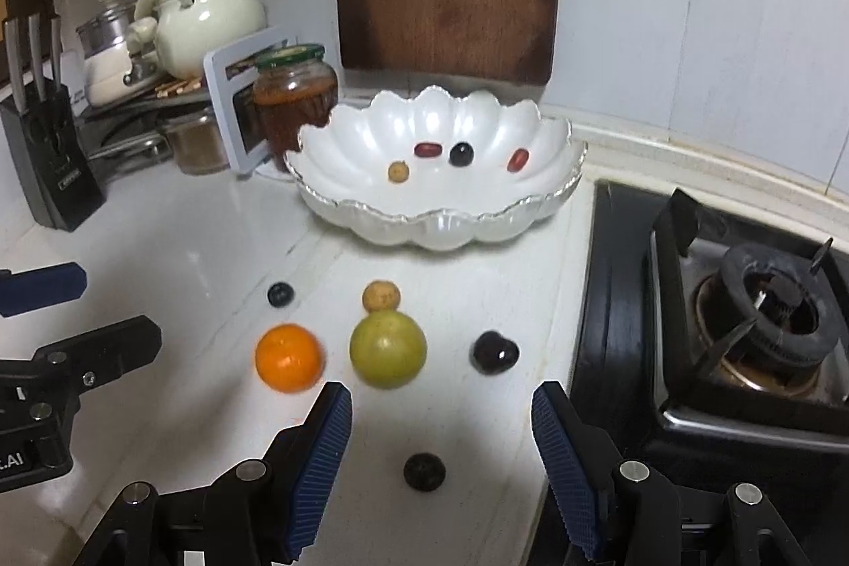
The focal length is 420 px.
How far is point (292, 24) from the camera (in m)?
0.491
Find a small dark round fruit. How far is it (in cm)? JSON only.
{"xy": [426, 473], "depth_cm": 20.1}
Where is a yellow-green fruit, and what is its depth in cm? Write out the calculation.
Pixel: (388, 348)
Edge pixels: (370, 314), (405, 383)
Size in the image = √((405 − 370)² + (383 − 314)²) = 77 px
True size ≈ 4.6 cm
Depth = focal length × true size / size in the image = 420 × 4.6 / 77 = 25.1 cm
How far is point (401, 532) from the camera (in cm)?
18.7
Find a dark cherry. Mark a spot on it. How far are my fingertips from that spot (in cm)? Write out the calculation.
Where the fingertips would meet: at (444, 392), depth ≈ 12.9 cm
Dark cherry: at (493, 354), depth ≈ 25.0 cm
Ahead = object depth − fingertip depth = 25.0 − 12.9 = 12.1 cm
Right of the fingertips ≈ 3.1 cm
Down from the fingertips ≈ 1.0 cm
Distance = √(ahead² + right² + down²) = √(12.1² + 3.1² + 1.0²) = 12.5 cm
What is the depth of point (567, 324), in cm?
29.0
